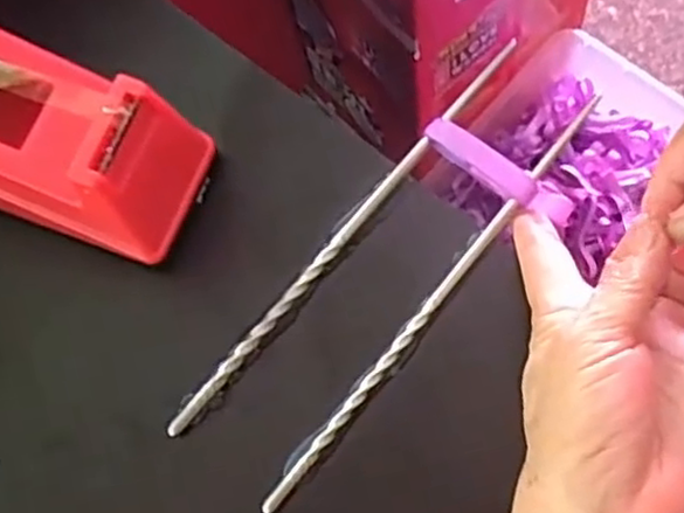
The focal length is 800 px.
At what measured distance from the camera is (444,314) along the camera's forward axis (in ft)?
1.076

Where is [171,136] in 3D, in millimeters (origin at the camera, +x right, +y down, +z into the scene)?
(-66, -47, 329)

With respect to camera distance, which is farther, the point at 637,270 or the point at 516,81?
the point at 516,81

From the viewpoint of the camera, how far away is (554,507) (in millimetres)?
245

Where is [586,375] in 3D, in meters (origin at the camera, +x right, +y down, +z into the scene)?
(0.079, 0.038, 0.250)

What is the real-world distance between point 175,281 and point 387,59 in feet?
1.143

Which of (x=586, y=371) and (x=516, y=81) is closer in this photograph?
(x=586, y=371)

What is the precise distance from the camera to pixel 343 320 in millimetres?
334

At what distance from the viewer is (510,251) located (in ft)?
1.090

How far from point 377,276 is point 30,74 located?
15.5 cm

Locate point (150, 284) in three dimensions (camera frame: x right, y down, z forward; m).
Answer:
(-0.082, 0.013, 0.356)

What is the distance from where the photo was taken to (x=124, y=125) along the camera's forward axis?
0.302 m

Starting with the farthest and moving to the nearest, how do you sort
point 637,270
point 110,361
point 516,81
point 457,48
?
point 516,81
point 457,48
point 110,361
point 637,270

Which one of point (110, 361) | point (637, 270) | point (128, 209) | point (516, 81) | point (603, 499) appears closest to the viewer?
point (603, 499)

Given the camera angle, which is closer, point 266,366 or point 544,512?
point 544,512

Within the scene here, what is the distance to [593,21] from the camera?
1.278 m

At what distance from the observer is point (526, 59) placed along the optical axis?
777mm

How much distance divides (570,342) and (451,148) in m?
0.118

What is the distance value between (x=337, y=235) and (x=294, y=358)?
55mm

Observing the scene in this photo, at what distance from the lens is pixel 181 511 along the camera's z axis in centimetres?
32.6

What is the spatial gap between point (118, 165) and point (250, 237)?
0.079m

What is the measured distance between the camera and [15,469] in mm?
344

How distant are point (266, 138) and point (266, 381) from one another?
0.114m
